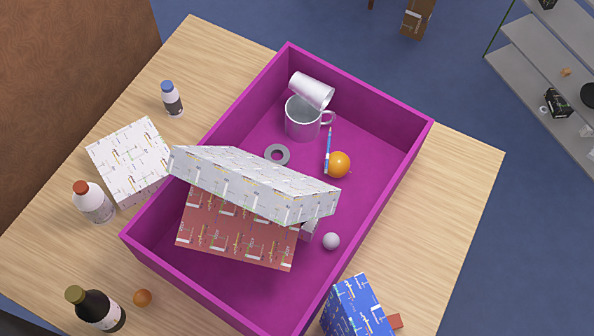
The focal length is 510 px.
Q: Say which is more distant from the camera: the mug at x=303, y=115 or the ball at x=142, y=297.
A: That would be the mug.
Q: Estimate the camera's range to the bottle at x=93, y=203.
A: It's 1.09 meters away.
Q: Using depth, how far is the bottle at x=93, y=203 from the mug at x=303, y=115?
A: About 0.56 meters.
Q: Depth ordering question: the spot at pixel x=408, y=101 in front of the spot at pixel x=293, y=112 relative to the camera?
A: No.
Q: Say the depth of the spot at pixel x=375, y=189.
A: It's about 1.25 meters away.
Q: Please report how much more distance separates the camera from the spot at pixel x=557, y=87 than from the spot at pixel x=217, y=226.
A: Estimated 1.18 meters.
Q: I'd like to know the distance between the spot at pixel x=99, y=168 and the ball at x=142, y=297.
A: Close to 0.33 meters.
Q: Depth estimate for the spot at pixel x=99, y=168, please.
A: I'd estimate 1.19 meters.
